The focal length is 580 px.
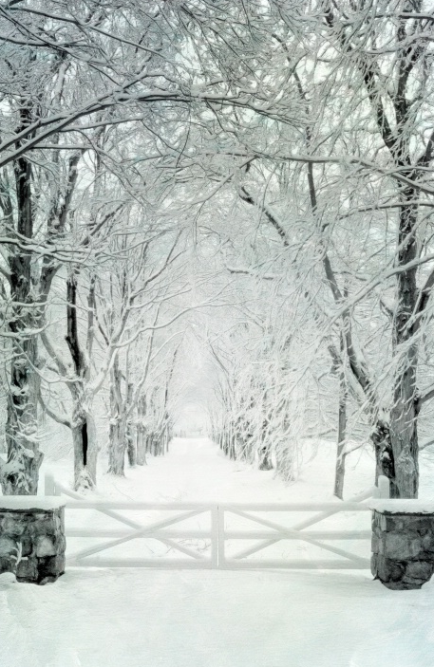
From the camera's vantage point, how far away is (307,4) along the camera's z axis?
5377 mm

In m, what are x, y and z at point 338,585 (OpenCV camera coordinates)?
(1.24, 2.57, 5.83)

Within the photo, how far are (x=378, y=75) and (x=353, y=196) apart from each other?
1180 millimetres

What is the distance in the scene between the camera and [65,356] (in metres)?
12.5

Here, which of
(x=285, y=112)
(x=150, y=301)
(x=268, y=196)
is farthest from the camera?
(x=150, y=301)

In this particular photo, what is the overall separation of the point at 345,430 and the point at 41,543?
339cm

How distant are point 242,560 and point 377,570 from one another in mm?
1491

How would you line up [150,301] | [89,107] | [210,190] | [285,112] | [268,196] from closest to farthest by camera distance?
[89,107]
[285,112]
[210,190]
[268,196]
[150,301]

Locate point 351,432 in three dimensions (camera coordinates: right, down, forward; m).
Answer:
(1.57, 1.15, 6.71)

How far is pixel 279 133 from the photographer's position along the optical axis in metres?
5.40

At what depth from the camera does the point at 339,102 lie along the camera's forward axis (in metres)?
5.63

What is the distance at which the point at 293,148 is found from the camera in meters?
6.67

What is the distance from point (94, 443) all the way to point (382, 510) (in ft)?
26.0

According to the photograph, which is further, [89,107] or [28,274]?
[28,274]

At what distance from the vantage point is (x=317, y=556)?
11028mm

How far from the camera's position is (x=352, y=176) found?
5563mm

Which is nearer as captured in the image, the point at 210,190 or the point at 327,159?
the point at 327,159

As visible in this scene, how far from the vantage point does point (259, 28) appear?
14.7ft

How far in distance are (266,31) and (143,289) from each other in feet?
30.1

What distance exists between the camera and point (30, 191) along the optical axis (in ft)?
28.9

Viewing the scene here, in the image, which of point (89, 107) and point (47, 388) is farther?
point (47, 388)

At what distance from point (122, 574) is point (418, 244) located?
5079 mm

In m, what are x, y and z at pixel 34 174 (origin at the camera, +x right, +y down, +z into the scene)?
(-2.95, -2.58, 9.47)
